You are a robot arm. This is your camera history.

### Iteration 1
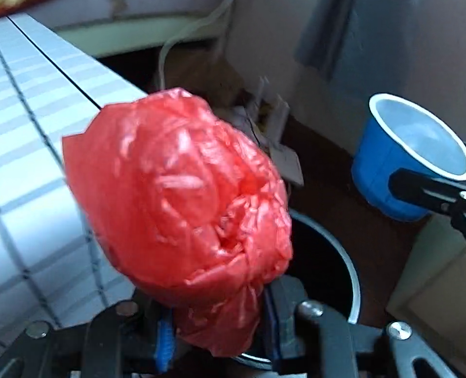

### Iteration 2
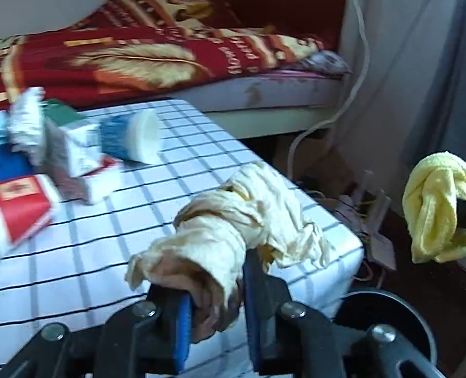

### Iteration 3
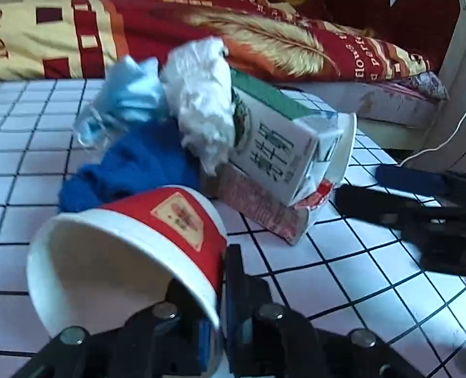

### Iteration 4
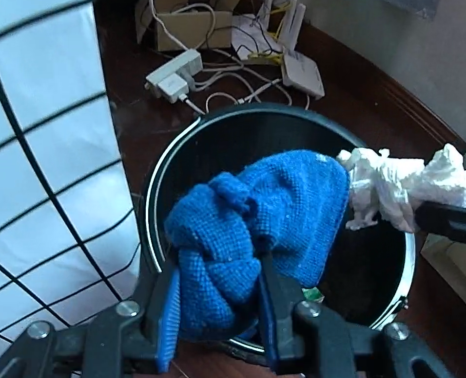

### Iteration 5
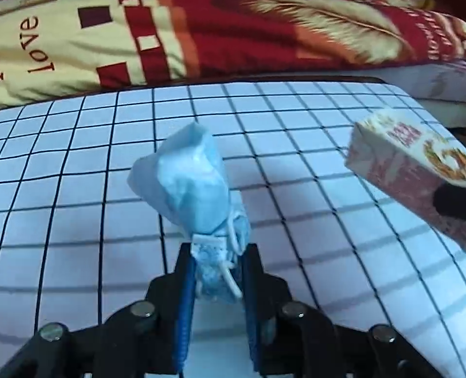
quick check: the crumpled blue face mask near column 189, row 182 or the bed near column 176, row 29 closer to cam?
the crumpled blue face mask
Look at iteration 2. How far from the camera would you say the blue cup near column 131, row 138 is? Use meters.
0.350 metres
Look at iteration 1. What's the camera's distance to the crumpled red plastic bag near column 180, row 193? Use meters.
0.067 metres
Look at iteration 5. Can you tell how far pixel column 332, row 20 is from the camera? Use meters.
0.433 metres
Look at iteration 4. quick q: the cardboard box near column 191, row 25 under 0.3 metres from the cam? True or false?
false
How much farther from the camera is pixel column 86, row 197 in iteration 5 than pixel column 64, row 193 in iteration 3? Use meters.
0.083 metres
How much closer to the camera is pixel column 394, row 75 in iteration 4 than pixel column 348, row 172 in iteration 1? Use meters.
0.238 metres
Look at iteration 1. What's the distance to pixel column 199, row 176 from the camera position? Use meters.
0.071 metres
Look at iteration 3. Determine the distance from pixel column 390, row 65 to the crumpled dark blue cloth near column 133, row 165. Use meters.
0.793 metres
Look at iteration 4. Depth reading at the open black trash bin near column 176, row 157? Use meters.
0.250 metres
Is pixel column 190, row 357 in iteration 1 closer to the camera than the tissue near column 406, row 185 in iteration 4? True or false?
false
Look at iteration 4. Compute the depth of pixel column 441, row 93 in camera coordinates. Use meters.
0.611 metres
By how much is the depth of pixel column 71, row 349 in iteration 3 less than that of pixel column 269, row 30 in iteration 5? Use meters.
0.337 metres
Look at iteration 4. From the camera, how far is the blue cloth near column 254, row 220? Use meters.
0.104 metres
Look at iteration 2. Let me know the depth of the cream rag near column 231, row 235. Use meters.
0.108 metres
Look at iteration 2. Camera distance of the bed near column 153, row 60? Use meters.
0.648 metres
